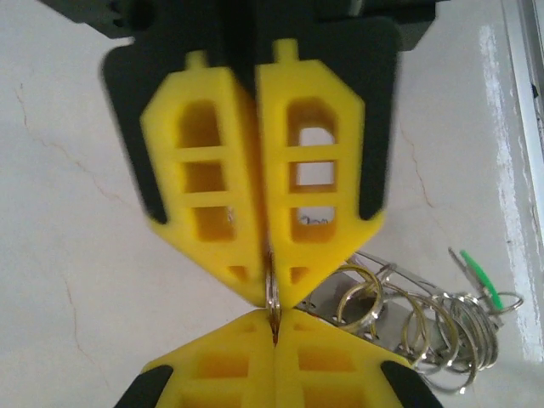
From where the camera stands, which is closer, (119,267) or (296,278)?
(296,278)

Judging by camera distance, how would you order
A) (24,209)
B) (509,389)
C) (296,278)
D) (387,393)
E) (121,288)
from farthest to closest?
1. (24,209)
2. (121,288)
3. (509,389)
4. (296,278)
5. (387,393)

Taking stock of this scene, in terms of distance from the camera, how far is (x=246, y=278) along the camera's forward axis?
8.5 cm

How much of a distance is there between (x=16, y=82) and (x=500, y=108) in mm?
489

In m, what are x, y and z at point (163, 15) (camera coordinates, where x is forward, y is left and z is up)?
(0.064, 0.021, 0.036)

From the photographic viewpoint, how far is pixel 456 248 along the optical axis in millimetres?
238

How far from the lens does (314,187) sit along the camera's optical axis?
0.244 ft

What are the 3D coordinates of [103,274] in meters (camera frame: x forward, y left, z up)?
(0.333, 0.170, -0.071)

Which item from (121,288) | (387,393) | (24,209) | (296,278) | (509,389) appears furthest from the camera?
(24,209)

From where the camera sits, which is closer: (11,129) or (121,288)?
(121,288)

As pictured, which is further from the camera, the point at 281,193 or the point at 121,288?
the point at 121,288

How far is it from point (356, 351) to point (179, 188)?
0.167 feet

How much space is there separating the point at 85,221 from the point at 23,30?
0.245 m

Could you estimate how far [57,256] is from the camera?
0.353 metres

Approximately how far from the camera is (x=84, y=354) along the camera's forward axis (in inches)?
13.21

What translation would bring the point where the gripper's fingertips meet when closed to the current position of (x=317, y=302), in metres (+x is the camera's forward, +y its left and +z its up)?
(0.170, -0.034, -0.043)

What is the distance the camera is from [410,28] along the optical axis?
9.7cm

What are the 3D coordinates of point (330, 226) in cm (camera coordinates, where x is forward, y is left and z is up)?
(7.7, -1.3, -0.5)

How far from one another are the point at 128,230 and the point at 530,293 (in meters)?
0.333

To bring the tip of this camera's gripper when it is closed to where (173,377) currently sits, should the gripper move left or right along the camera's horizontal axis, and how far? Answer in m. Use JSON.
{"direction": "left", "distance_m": 0.019}

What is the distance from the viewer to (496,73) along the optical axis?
0.774 feet

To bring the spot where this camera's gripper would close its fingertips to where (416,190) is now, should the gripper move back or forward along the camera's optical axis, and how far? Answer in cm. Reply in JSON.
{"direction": "forward", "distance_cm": 15.5}

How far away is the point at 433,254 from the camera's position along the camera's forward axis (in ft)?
0.795

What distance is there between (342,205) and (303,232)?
0.044 feet

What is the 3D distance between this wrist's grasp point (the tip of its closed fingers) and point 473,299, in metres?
0.193

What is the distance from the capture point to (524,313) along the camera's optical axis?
0.735ft

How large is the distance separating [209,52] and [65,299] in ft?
1.221
